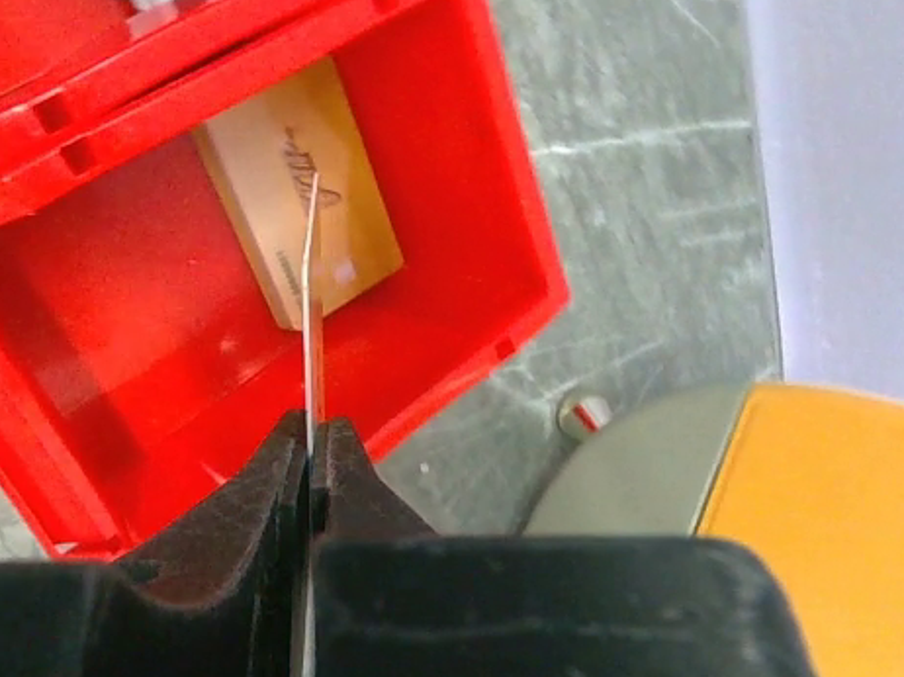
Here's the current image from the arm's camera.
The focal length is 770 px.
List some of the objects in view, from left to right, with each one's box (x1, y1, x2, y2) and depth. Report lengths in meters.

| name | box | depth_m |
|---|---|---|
| yellow small box | [196, 59, 403, 331] | 0.260 |
| silver metal object | [556, 387, 612, 442] | 0.374 |

